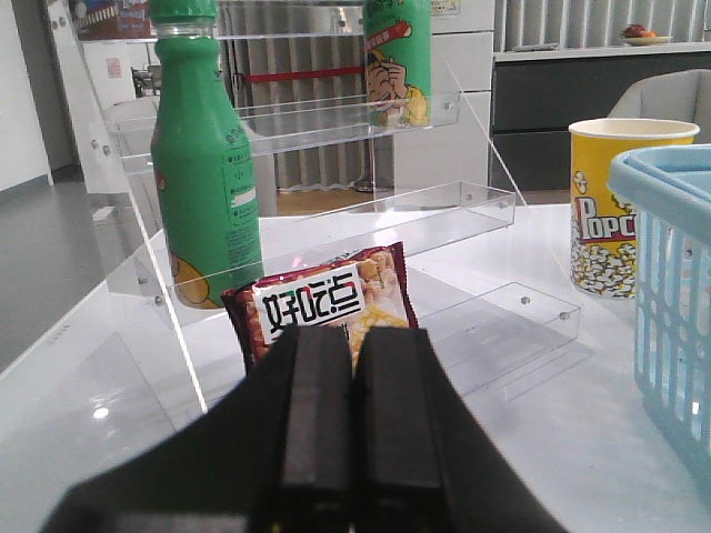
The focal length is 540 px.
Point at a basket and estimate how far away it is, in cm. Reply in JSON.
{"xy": [664, 180], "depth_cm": 32.4}
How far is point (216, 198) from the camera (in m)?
0.359
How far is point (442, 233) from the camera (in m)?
0.493
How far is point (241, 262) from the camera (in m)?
0.382
